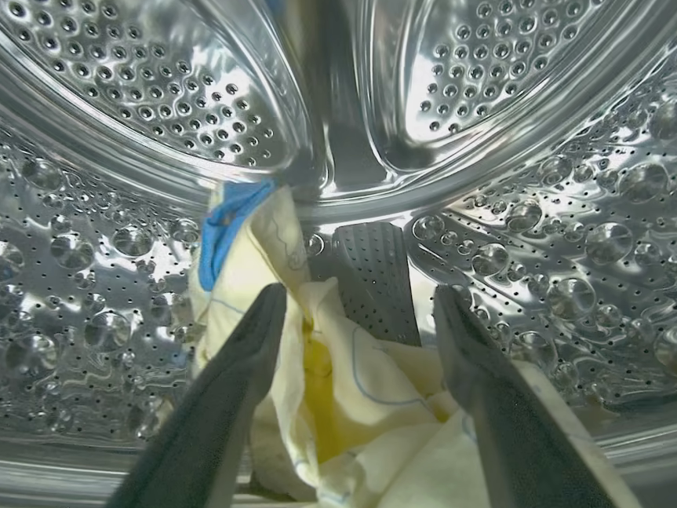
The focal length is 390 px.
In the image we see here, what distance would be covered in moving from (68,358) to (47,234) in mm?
79

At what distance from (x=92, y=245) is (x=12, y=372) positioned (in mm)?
89

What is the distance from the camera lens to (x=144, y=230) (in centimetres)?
29.4

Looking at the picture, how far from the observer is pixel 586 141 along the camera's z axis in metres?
0.25

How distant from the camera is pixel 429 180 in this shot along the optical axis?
309mm

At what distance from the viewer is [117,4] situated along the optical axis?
0.765 feet

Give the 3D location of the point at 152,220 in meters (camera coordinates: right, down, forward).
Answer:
(-0.142, -0.026, 0.303)

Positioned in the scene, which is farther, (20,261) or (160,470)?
(20,261)

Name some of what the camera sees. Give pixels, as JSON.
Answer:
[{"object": "steel drum", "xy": [605, 202]}]

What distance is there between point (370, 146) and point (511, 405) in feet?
0.82

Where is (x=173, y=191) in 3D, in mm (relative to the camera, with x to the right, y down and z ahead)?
(-136, -52, 326)

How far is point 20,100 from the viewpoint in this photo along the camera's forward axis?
0.26m

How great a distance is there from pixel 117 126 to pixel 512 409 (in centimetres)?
32.3

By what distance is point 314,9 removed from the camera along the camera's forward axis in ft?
0.72

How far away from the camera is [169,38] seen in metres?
0.25

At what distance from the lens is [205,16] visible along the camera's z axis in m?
0.24

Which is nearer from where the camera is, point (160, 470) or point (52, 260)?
point (160, 470)
